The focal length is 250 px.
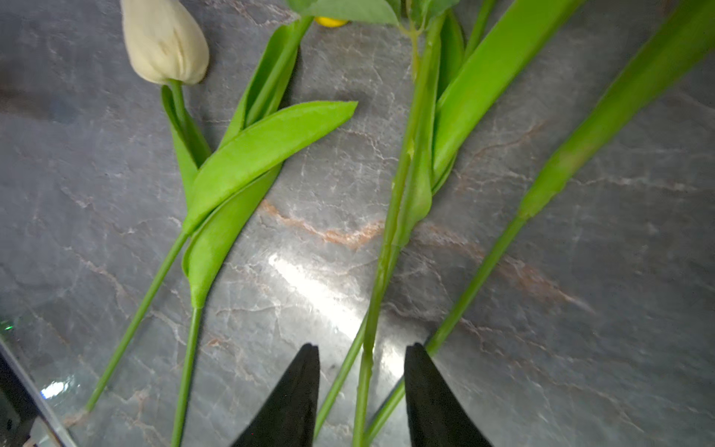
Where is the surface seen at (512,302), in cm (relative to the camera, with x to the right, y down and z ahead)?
(6.8, 3.5, 11.1)

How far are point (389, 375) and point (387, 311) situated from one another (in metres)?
0.031

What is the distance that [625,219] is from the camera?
99 mm

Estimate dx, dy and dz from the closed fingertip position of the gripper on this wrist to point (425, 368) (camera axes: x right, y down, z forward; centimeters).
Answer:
(2.0, -0.6, -1.6)

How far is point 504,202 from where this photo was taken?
0.111 metres

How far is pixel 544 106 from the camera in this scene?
4.14 inches

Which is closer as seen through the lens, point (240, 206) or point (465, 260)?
point (465, 260)

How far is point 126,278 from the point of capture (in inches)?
7.04

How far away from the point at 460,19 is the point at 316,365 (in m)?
0.150

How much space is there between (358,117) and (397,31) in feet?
0.135

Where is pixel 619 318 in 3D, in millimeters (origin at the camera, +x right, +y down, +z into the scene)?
(105, 38, 101)

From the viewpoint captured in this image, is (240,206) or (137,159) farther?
(137,159)

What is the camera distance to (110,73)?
0.177 meters

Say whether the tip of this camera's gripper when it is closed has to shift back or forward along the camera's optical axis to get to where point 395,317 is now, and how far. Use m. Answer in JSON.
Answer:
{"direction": "forward", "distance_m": 0.030}

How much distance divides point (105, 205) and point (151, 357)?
4.23 inches

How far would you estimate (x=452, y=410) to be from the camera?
64 mm

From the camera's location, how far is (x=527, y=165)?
108 millimetres

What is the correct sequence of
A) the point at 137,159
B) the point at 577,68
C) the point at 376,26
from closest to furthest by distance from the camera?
the point at 577,68
the point at 376,26
the point at 137,159

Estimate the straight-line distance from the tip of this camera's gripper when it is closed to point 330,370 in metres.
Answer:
0.052

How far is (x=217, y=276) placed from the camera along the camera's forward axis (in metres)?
0.156

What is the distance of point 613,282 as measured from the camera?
0.331 ft

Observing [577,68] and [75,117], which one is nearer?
[577,68]

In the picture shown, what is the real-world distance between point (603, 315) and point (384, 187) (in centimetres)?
10.4

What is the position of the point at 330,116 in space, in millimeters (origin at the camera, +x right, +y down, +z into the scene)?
(-13, -44, 116)

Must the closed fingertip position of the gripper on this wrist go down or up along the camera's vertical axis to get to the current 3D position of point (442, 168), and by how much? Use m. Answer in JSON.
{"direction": "up", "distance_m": 0.070}

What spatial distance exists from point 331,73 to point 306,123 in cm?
3.3

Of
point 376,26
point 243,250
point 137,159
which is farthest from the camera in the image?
point 137,159
